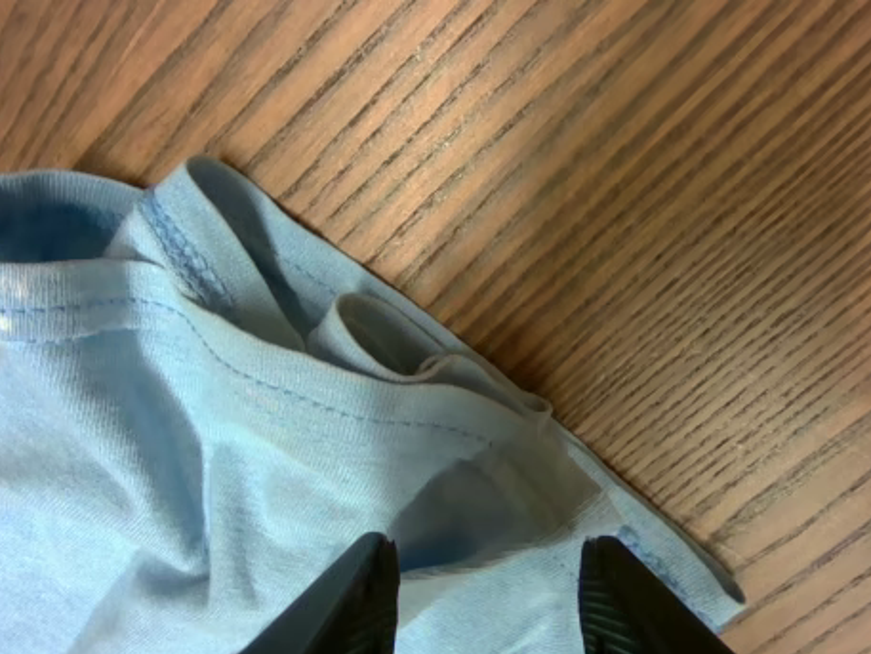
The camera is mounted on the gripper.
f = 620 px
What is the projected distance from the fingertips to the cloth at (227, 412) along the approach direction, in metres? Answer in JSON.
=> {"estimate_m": 0.043}
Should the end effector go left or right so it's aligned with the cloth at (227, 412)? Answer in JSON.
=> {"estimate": "left"}
